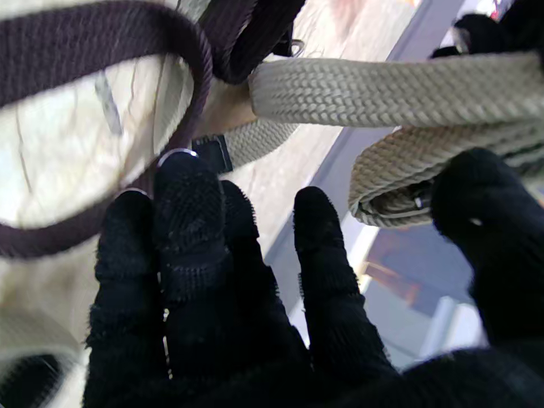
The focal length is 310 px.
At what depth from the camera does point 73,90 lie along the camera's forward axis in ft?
0.49

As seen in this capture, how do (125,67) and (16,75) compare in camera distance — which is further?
(125,67)

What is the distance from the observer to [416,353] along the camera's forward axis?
353 mm

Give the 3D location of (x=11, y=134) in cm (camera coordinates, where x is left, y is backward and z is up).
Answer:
(11.6, -13.4, 3.1)

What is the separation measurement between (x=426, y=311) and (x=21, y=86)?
42.0 centimetres

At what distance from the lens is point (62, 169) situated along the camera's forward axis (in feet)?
0.53

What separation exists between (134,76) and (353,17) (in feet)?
1.19

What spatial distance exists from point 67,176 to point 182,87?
0.09m

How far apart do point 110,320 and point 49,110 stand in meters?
0.12

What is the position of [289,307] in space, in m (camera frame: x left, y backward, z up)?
(-0.024, -0.424, -0.142)

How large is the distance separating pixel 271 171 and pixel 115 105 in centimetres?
23.0

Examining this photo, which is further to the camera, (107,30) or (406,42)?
(406,42)

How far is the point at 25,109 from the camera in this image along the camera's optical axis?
0.445 ft

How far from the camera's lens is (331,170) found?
1.757 ft

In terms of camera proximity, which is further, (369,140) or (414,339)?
(369,140)

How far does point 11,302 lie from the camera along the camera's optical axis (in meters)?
0.16

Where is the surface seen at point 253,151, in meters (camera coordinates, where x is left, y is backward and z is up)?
(0.016, -0.271, 0.046)

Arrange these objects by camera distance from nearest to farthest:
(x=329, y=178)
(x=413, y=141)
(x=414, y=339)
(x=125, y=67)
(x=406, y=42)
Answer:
(x=413, y=141) → (x=125, y=67) → (x=414, y=339) → (x=329, y=178) → (x=406, y=42)

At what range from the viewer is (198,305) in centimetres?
7.5

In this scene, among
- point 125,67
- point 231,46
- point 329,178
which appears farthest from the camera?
point 329,178

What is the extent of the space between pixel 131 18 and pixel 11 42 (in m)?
0.05

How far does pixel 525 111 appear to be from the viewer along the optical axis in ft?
0.37

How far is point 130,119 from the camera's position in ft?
0.60
